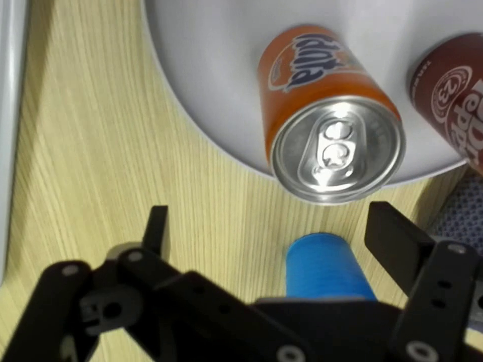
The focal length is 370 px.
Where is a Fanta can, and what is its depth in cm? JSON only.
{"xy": [307, 70], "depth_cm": 16.4}
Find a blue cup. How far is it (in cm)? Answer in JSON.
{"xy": [326, 266], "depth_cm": 28.3}
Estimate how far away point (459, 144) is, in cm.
18.9
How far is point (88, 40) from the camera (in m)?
0.24
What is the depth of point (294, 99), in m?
0.15
